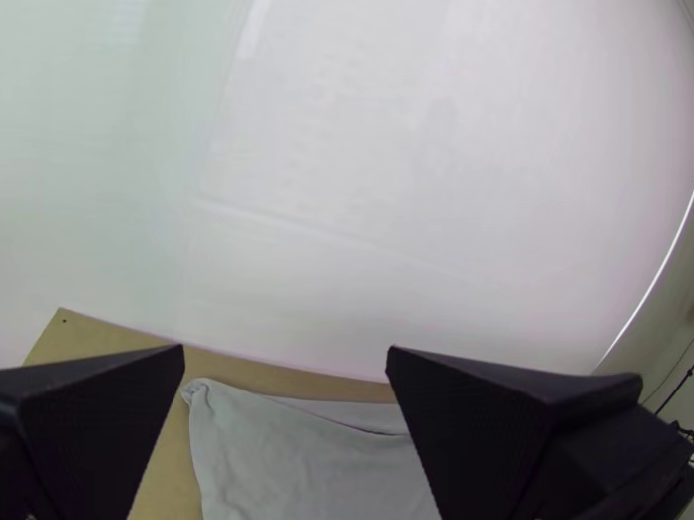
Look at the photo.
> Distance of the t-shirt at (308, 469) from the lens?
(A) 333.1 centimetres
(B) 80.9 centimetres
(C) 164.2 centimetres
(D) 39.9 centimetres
(D) 39.9 centimetres
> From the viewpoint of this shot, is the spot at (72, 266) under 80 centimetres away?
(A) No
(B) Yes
(B) Yes
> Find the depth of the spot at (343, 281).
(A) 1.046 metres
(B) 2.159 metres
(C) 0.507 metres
(C) 0.507 metres
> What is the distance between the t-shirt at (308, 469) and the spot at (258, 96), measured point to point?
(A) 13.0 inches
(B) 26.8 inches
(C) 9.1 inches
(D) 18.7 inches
(D) 18.7 inches
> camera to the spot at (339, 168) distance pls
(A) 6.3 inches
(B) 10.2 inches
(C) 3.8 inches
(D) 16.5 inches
(D) 16.5 inches
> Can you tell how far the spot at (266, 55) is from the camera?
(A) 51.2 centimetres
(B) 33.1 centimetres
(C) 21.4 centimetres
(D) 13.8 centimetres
(B) 33.1 centimetres
